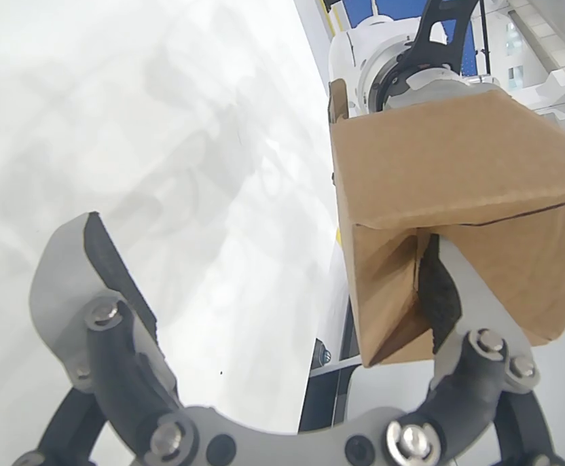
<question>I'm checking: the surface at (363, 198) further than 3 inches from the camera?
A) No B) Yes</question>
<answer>B)</answer>
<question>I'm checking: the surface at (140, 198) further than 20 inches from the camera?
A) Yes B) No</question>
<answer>B)</answer>
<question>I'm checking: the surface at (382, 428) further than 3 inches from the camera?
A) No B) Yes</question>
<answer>A)</answer>
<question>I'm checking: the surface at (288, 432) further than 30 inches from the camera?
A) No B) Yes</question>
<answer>A)</answer>
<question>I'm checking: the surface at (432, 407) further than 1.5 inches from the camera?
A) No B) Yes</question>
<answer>B)</answer>
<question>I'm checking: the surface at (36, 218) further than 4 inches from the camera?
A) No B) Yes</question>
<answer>B)</answer>
